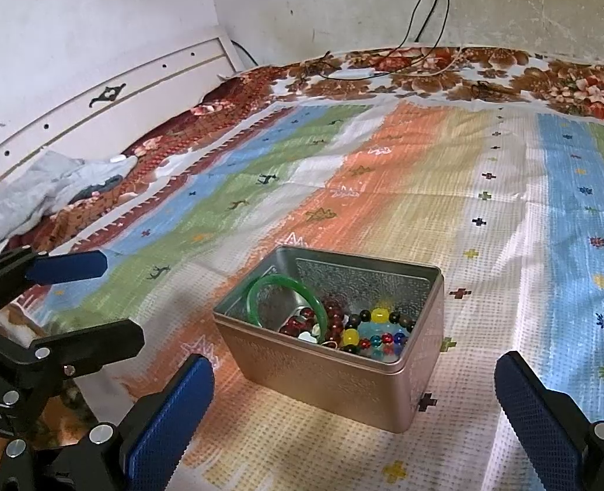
Operator: depth from camera for the spot at pixel x=374, y=22
(A) 19.6 centimetres
(B) 34.3 centimetres
(C) 59.9 centimetres
(D) 104.7 centimetres
Robot: (D)
Operator: Estimate how far from the lens the spot at pixel x=90, y=379 is.
(A) 24.3 centimetres
(B) 46.1 centimetres
Robot: (A)
Operator: How much distance lies between the spot at pixel x=374, y=22 and the spot at pixel x=305, y=46, point to point?
(A) 29.6 centimetres
(B) 15.2 centimetres
Robot: (A)
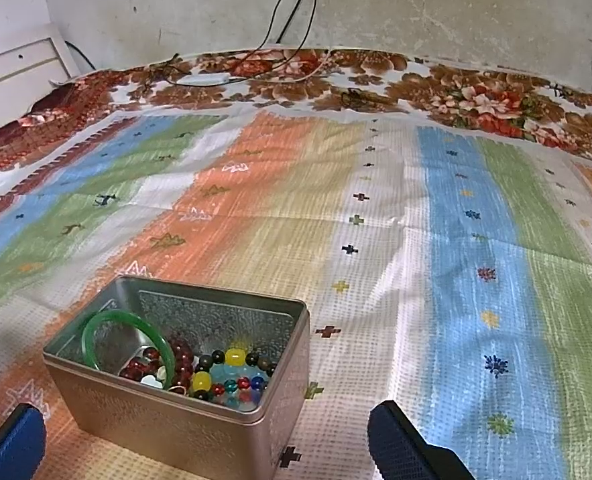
Operator: depth from camera for the spot at pixel x=508, y=389
(A) 13.3 centimetres
(B) 6.6 centimetres
(C) 3.3 centimetres
(D) 26.6 centimetres
Robot: (D)
Operator: Estimate how far from the lens the spot at pixel x=179, y=146 is.
(A) 311.6 centimetres
(B) 658.5 centimetres
(C) 147.5 centimetres
(D) 69.8 centimetres
Robot: (D)
Operator: How much distance lies between the spot at pixel x=139, y=323 and the spot at pixel x=508, y=389, point to point?
(A) 44.6 centimetres
(B) 28.2 centimetres
(C) 11.3 centimetres
(D) 17.9 centimetres
Robot: (B)
